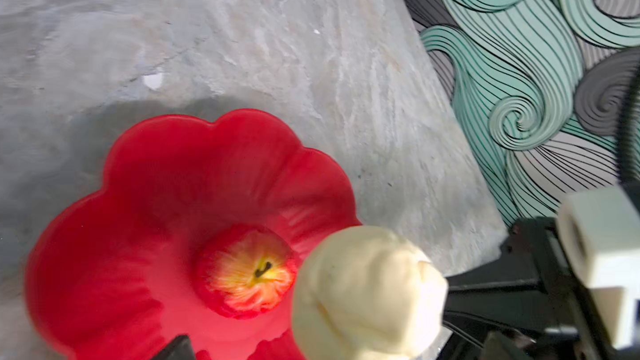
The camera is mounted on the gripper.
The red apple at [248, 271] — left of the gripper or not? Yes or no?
yes
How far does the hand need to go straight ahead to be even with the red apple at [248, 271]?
About 3.8 inches along the axis.
